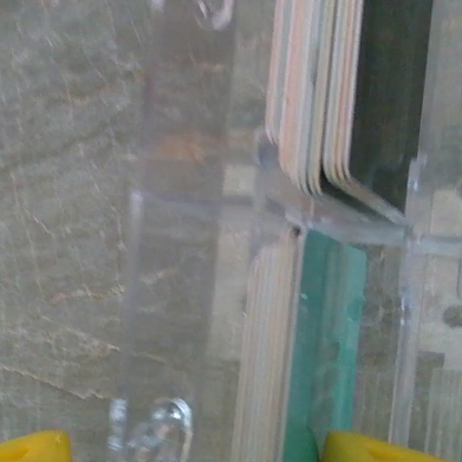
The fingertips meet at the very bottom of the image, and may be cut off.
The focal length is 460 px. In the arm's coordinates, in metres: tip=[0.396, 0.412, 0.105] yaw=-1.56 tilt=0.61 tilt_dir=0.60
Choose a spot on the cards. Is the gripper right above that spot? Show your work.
Cards: at (338, 95)
Where the gripper would land: (276, 383)
Offset right in the picture ≈ 0.030 m
Offset up in the picture ≈ 0.062 m
Picture right, in the arm's axes = (cos(yaw), sin(yaw)) = (cos(-1.56), sin(-1.56)) = (0.011, -1.000)
Picture up, in the arm's axes = (-sin(yaw), cos(yaw)) = (1.000, 0.011)
Move = offset right × picture right + offset up × picture up = 0.030 × (0.011, -1.000) + 0.062 × (1.000, 0.011) = (0.062, -0.029) m
Goal = tip + move = (0.396, 0.412) + (0.062, -0.029) = (0.458, 0.383) m
Distance to move = √(0.062² + (-0.029)²) = 0.068 m
Lined up (within 0.02 m)? 0.068 ≥ 0.02, so no
